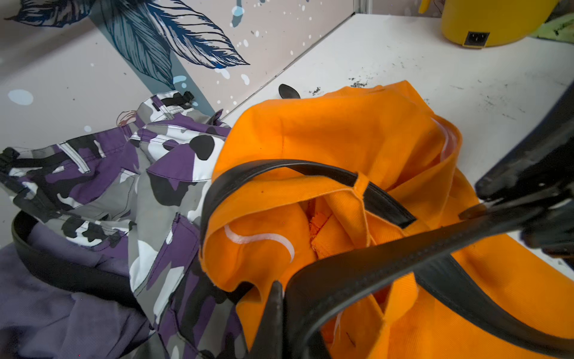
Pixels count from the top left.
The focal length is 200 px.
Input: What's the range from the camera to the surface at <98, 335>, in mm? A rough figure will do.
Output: 211
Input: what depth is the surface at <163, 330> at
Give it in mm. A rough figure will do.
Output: 197
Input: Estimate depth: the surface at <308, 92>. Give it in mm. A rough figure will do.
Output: 459
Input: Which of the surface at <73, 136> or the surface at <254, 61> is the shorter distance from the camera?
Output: surface at <73, 136>
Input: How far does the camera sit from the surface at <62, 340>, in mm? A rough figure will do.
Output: 205
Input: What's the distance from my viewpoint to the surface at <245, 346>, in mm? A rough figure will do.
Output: 185
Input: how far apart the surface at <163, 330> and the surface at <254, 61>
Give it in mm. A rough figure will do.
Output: 537
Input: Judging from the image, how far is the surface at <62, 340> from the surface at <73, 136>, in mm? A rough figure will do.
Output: 322
